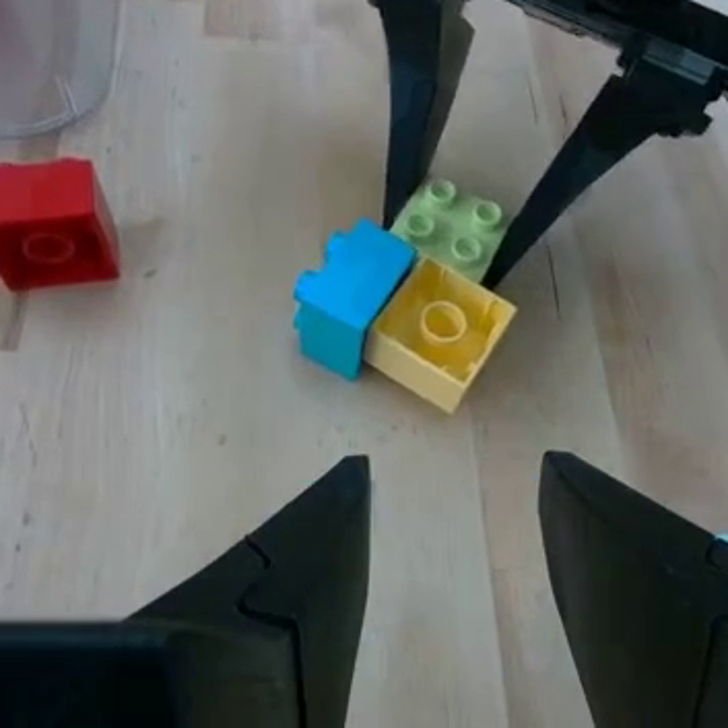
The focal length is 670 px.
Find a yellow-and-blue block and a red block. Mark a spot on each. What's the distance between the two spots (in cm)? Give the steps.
Yellow-and-blue block: at (341, 293), depth ~ 17.7 cm
Red block: at (38, 213), depth ~ 17.6 cm
Difference across the image ~ 8.3 cm
Depth difference = 17.7 - 17.6 = 0.1 cm
Straight-line distance = sqrt(difference across the image**2 + depth difference**2) = sqrt(8.3**2 + 0.1**2) = 8.3 cm
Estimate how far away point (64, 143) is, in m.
0.224
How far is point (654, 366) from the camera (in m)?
0.218
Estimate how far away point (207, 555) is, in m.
0.173
